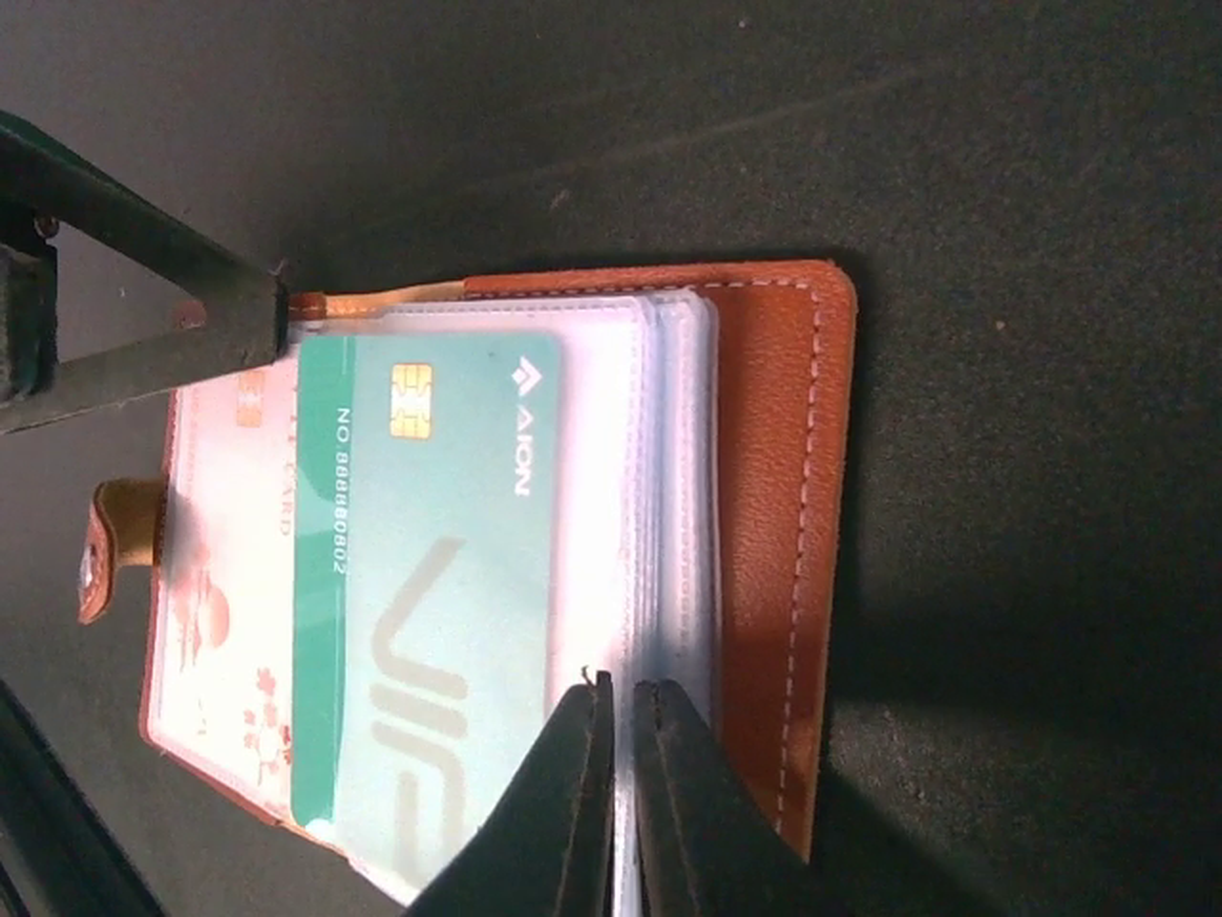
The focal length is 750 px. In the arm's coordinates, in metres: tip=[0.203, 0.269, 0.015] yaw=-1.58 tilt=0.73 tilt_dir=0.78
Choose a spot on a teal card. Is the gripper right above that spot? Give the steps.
Teal card: at (440, 574)
Spot straight below the gripper: (625, 721)
Offset right in the picture ≈ -0.031 m
Offset up in the picture ≈ 0.017 m
Picture right, in the arm's axes = (cos(yaw), sin(yaw)) = (cos(-1.58), sin(-1.58)) = (-0.009, -1.000)
Picture up, in the arm's axes = (-sin(yaw), cos(yaw)) = (1.000, -0.009)
Move = offset right · picture right + offset up · picture up = -0.031 · (-0.009, -1.000) + 0.017 · (1.000, -0.009) = (0.017, 0.031) m
Goal = tip + move = (0.203, 0.269) + (0.017, 0.031) = (0.220, 0.300) m
Length of the move = √(0.017² + 0.031²) = 0.035 m
Lined up (within 0.02 m)? 0.035 ≥ 0.02, so no
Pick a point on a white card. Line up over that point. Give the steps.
White card: at (220, 591)
Spot straight below the gripper: (625, 721)
Offset right in the picture ≈ -0.097 m
Offset up in the picture ≈ 0.009 m
Picture right, in the arm's axes = (cos(yaw), sin(yaw)) = (cos(-1.58), sin(-1.58)) = (-0.009, -1.000)
Picture up, in the arm's axes = (-sin(yaw), cos(yaw)) = (1.000, -0.009)
Move = offset right · picture right + offset up · picture up = -0.097 · (-0.009, -1.000) + 0.009 · (1.000, -0.009) = (0.010, 0.097) m
Goal = tip + move = (0.203, 0.269) + (0.010, 0.097) = (0.213, 0.366) m
Length of the move = √(0.010² + 0.097²) = 0.098 m
Already lined up (within 0.02 m)? 0.098 ≥ 0.02, so no
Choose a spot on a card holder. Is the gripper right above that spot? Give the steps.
Card holder: at (774, 499)
Spot straight below the gripper: (625, 721)
Offset right in the picture ≈ 0.018 m
Offset up in the picture ≈ 0.028 m
Picture right, in the arm's axes = (cos(yaw), sin(yaw)) = (cos(-1.58), sin(-1.58)) = (-0.009, -1.000)
Picture up, in the arm's axes = (-sin(yaw), cos(yaw)) = (1.000, -0.009)
Move = offset right · picture right + offset up · picture up = 0.018 · (-0.009, -1.000) + 0.028 · (1.000, -0.009) = (0.028, -0.018) m
Goal = tip + move = (0.203, 0.269) + (0.028, -0.018) = (0.231, 0.251) m
Length of the move = √(0.028² + (-0.018)²) = 0.033 m
Lined up (within 0.02 m)? 0.033 ≥ 0.02, so no
